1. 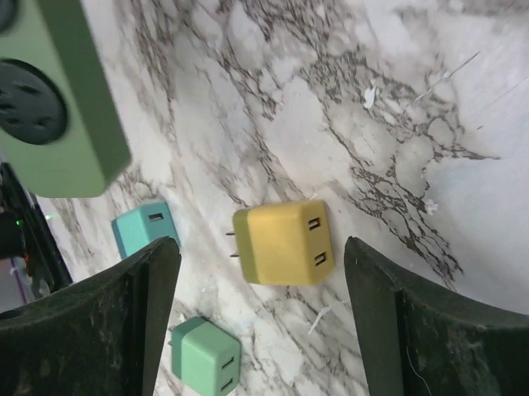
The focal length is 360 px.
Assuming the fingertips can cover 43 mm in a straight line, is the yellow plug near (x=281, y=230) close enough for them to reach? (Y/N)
Y.

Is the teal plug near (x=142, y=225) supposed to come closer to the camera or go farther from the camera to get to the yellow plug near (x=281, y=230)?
closer

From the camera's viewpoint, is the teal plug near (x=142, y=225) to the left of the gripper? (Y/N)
Y.

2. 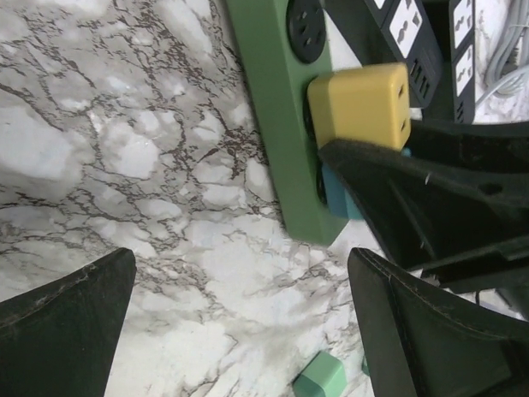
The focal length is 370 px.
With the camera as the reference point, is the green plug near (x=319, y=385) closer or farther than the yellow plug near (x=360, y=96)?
farther

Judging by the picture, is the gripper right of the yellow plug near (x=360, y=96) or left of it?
left

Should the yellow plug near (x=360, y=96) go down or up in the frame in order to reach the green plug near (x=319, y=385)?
down

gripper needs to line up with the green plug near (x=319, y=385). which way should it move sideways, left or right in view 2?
right

